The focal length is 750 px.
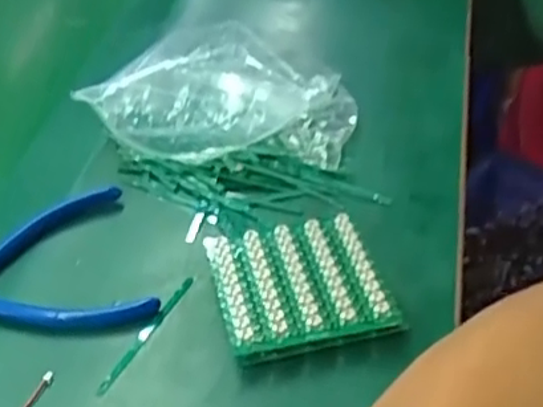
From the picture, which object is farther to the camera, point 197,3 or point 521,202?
point 521,202

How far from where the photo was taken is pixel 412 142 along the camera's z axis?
50.9 cm

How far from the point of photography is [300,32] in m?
0.654

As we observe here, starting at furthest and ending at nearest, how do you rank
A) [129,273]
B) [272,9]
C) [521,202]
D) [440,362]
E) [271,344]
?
[521,202]
[272,9]
[129,273]
[271,344]
[440,362]

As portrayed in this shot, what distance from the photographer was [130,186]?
50.1cm

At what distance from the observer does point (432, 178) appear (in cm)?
48.6

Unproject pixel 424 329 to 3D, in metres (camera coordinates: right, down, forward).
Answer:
(0.084, 0.070, 0.425)

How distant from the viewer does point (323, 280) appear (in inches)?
16.19

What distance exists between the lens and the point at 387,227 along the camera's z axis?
0.449 meters

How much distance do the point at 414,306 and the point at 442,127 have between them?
14.4 centimetres

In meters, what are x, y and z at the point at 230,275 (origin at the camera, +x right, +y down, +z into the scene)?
(-0.023, 0.039, 0.413)

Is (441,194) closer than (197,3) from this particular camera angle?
Yes

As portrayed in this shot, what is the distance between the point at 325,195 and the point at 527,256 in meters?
0.516

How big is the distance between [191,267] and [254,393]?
0.286 feet

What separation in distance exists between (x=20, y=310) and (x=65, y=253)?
2.44 inches

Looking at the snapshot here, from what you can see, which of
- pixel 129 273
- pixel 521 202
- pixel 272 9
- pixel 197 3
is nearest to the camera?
pixel 129 273

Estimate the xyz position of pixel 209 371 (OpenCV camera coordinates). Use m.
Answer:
(-0.032, 0.087, 0.388)

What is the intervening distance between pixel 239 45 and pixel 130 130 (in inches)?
3.72

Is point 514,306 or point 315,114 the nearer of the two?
point 514,306

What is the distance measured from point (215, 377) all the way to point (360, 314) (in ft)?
0.267

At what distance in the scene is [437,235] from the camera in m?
0.453

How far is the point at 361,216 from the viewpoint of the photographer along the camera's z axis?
0.454 metres

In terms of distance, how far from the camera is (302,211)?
472mm
